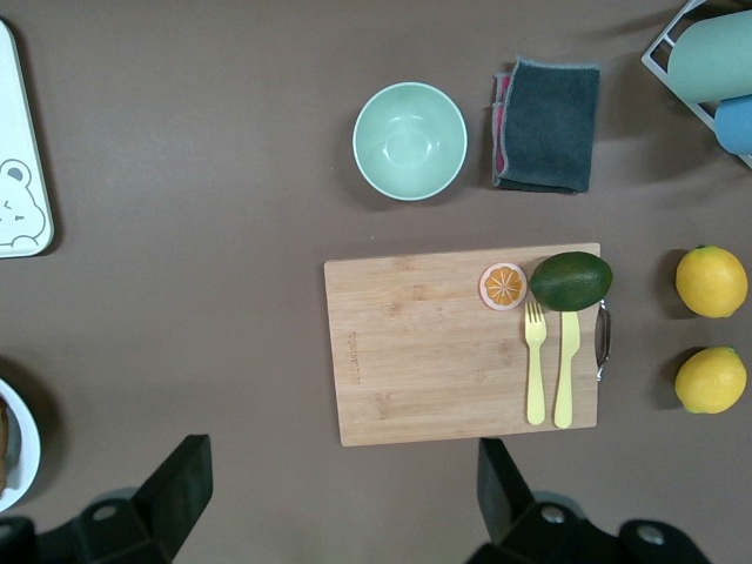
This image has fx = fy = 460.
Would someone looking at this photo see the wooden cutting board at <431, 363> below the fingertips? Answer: No
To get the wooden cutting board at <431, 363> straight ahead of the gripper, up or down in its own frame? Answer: Down
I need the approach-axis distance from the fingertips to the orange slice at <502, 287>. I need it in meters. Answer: Around 0.376 meters
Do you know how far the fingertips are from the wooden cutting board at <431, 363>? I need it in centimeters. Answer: Around 40.3 centimeters
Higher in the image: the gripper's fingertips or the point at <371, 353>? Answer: The point at <371, 353>
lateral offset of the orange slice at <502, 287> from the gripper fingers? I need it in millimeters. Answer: 160 millimeters to the right
